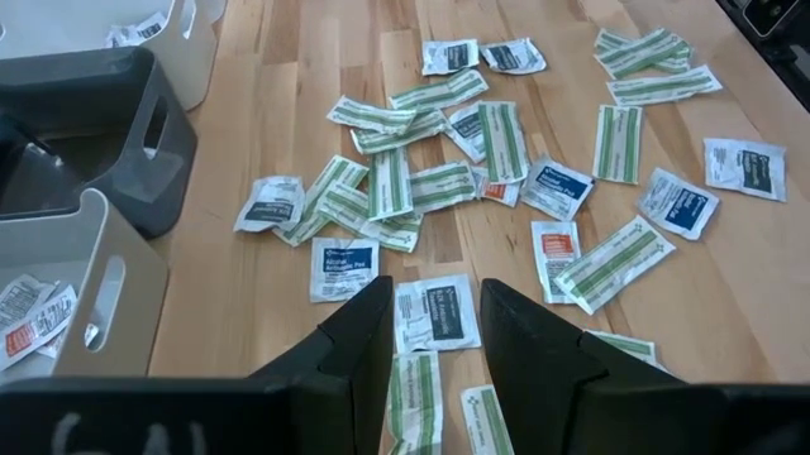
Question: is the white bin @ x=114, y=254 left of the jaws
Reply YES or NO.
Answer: YES.

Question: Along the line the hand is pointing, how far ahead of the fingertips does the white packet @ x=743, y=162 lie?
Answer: I'd say 22.6 cm.

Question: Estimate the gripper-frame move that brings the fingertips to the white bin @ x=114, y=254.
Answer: Measured from the fingertips in the tool frame, the white bin @ x=114, y=254 lies 19.0 cm to the left, 4.3 cm down and 13.1 cm forward.

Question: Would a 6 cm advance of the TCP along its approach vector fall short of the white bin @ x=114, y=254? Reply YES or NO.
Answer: YES.

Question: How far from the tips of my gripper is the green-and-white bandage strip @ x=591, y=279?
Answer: The fingertips are 20.9 cm from the green-and-white bandage strip @ x=591, y=279.

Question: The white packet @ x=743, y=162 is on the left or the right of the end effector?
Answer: Pretty sure it's right.

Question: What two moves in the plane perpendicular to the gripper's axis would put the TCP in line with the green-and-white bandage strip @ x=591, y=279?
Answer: Aligning the claw with the green-and-white bandage strip @ x=591, y=279 in gripper coordinates takes 11.6 cm to the right and 7.3 cm down.

